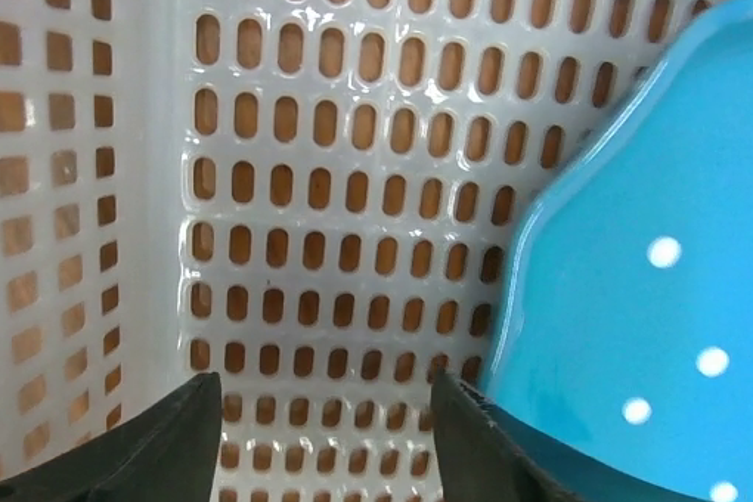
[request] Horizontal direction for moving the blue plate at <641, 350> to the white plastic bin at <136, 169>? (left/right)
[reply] Left
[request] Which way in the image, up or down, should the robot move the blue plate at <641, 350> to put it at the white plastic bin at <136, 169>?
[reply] Up
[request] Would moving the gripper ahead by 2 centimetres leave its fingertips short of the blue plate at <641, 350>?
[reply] No
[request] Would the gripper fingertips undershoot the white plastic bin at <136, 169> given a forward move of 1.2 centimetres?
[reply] Yes
